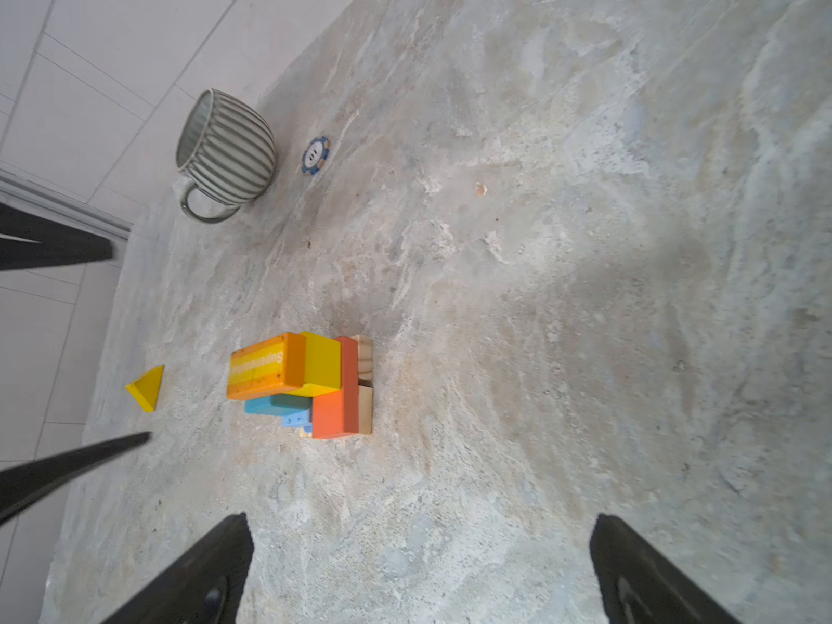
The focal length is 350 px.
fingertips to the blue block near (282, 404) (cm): 15.4
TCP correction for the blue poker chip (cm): 10.3 to the left, then 7.5 up
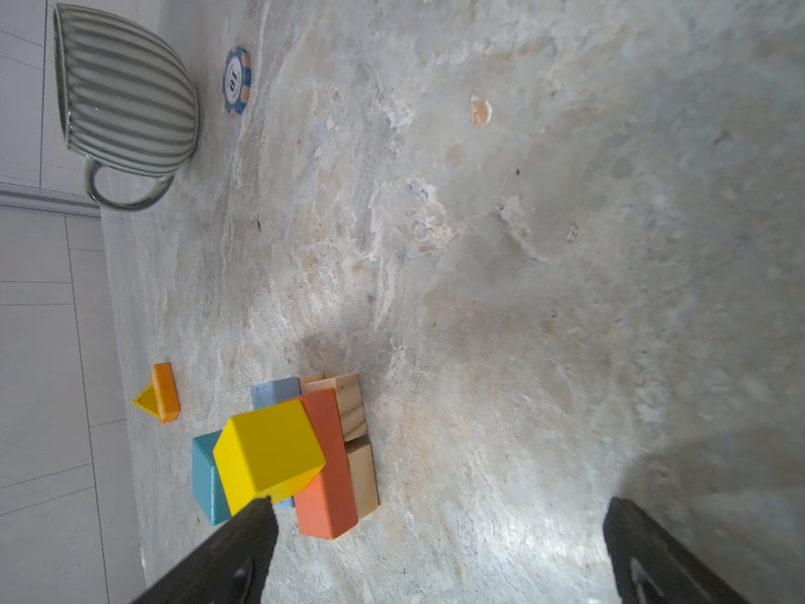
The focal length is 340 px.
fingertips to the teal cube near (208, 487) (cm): 11.7
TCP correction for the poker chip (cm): 13.1 to the left, then 13.5 up
